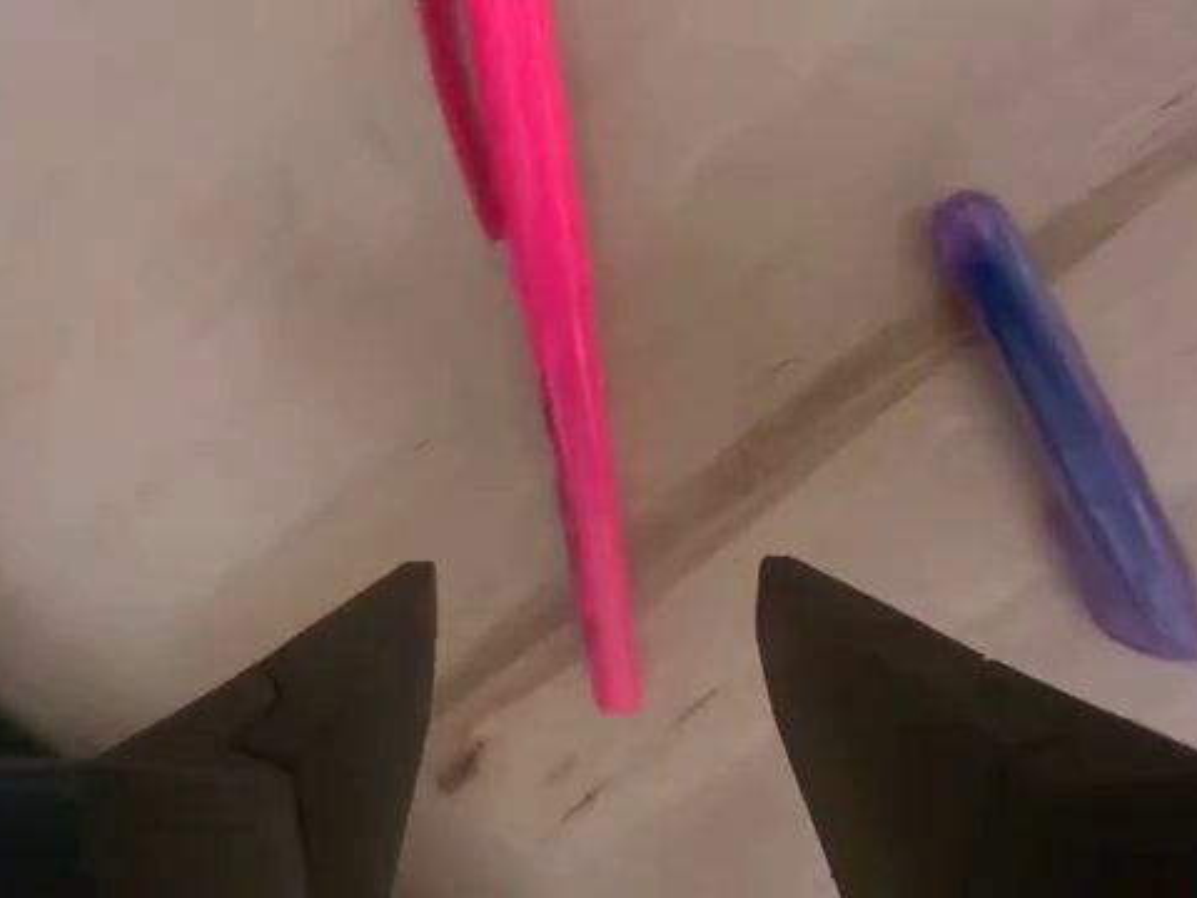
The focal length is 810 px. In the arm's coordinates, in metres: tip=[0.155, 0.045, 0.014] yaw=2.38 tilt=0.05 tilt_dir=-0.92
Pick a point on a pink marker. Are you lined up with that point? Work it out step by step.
Pink marker: at (552, 350)
Where the gripper would land: (597, 515)
Offset right in the picture ≈ -0.008 m
Offset up in the picture ≈ 0.027 m
Picture right, in the arm's axes = (cos(yaw), sin(yaw)) = (cos(2.38), sin(2.38)) = (-0.724, 0.690)
Picture up, in the arm's axes = (-sin(yaw), cos(yaw)) = (-0.690, -0.724)
Move = offset right * picture right + offset up * picture up = -0.008 * (-0.724, 0.690) + 0.027 * (-0.690, -0.724) = (-0.013, -0.025) m
New position = tip + move = (0.155, 0.045) + (-0.013, -0.025) = (0.142, 0.020) m
Length of the move = sqrt((-0.013)^2 + (-0.025)^2) = 0.028 m
Lined up (within 0.02 m)? 0.028 >= 0.02, so no
